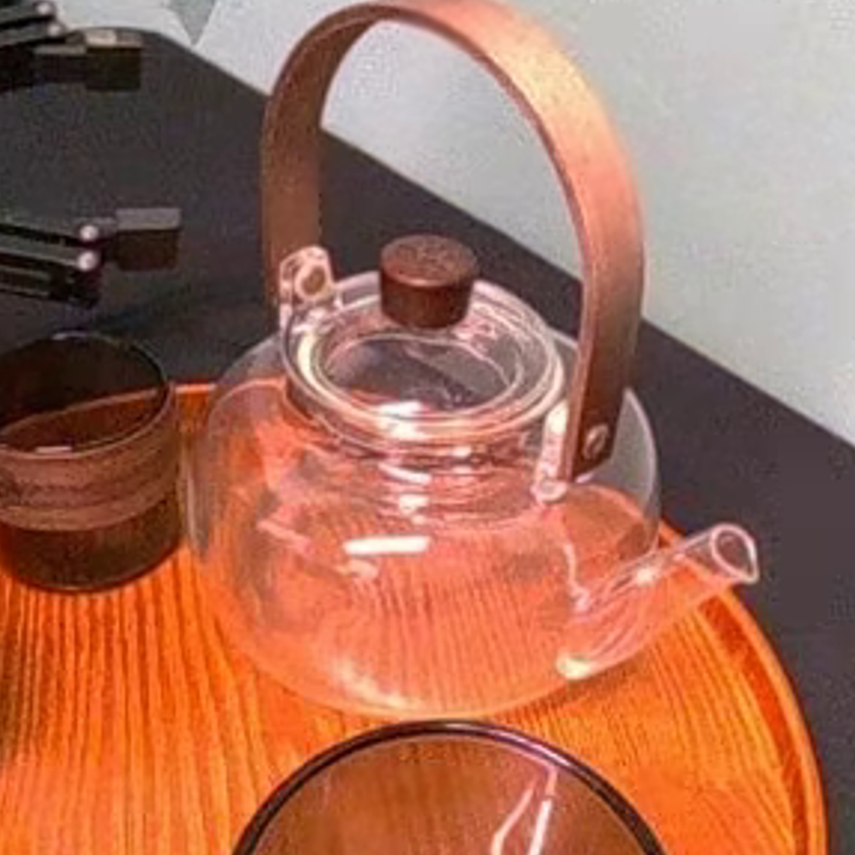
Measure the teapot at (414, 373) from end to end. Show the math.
Actual size ≈ 18.4 cm
Edge pixels: (302, 38), (524, 703)
Size in pixels = √((524 − 302)² + (703 − 38)²) = 701 px
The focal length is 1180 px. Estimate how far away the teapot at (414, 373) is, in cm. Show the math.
Depth = focal length × actual size ÷ size in pixels = 1180 × 18.4 ÷ 701 = 31.0 cm
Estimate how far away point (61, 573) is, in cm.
37.5
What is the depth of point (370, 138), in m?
0.663
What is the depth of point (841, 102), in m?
0.419
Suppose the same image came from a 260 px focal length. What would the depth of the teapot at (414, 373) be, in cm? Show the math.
Depth = focal length × actual size ÷ size in pixels = 260 × 18.4 ÷ 701 = 6.8 cm
